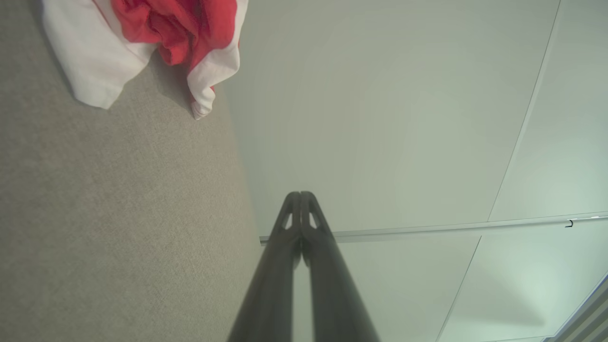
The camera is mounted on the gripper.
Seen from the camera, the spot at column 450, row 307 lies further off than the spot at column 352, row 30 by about 65.8 cm.
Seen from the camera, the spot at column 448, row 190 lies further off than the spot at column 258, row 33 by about 25.8 cm.
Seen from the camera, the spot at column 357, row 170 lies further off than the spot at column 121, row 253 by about 68.9 cm.
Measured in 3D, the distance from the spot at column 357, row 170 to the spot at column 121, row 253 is 76.8 cm.
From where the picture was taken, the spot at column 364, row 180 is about 87.4 cm away.
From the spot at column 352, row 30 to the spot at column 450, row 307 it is 143.3 cm.
